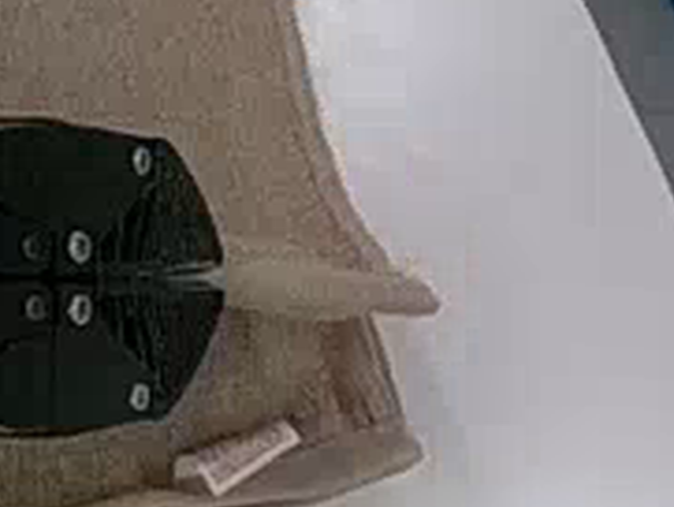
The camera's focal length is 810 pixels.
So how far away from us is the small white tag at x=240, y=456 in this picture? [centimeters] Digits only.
25.1
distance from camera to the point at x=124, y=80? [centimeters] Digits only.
29.5
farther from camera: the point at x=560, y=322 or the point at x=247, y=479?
point at x=560, y=322
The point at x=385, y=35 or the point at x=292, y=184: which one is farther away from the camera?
point at x=385, y=35
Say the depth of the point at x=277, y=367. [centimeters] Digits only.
27.2
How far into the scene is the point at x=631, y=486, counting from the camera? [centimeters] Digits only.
29.9
